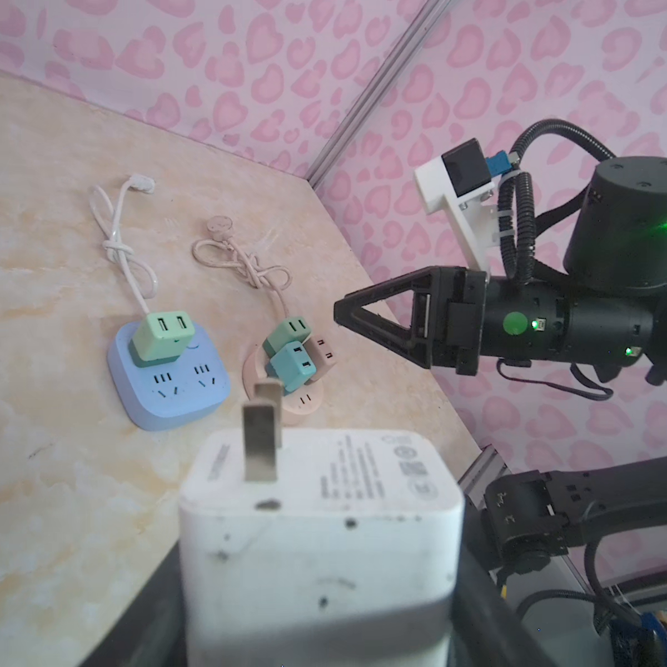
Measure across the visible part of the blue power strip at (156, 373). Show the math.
True size: about 9.9 cm
Edges: (117, 389), (216, 350)
Size in pixels = sqrt((216 - 117)^2 + (389 - 350)^2) = 106 px
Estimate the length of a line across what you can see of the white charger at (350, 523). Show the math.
True size: about 4.9 cm
Edges: (180, 523), (461, 523)
Size in pixels = 461 - 180 = 281 px
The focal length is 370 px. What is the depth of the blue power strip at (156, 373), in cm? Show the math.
Depth = focal length * true size / size in pixels = 370 * 9.9 / 106 = 34.6 cm
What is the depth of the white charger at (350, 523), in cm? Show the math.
Depth = focal length * true size / size in pixels = 370 * 4.9 / 281 = 6.5 cm
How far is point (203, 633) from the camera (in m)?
0.07
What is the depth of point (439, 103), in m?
0.79
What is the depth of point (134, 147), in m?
0.56
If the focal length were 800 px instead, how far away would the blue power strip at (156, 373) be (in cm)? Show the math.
Depth = focal length * true size / size in pixels = 800 * 9.9 / 106 = 74.7 cm
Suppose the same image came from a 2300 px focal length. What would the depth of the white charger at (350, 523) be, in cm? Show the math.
Depth = focal length * true size / size in pixels = 2300 * 4.9 / 281 = 40.1 cm
